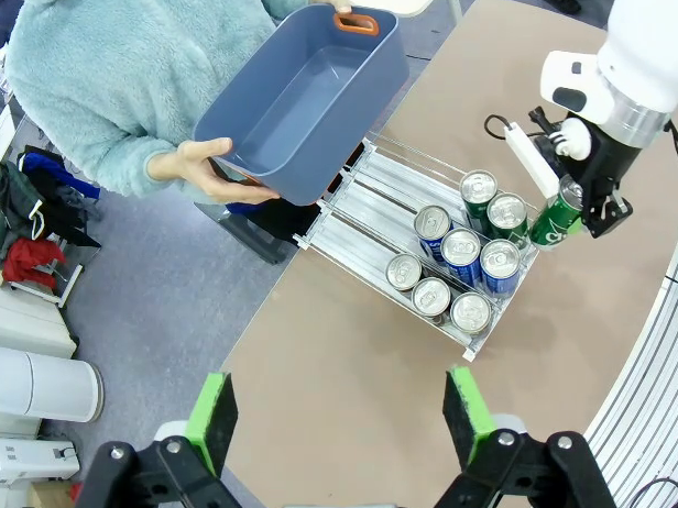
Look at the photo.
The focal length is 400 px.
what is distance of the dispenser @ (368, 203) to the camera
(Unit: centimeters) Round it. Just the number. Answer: 72
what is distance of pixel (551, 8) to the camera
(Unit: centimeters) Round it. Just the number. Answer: 164
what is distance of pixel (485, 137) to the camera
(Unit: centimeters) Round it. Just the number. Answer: 67
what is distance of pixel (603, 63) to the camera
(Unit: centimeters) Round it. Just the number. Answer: 25
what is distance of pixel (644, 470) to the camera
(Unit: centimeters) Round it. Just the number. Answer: 50
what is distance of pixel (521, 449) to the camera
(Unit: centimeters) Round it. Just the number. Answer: 9
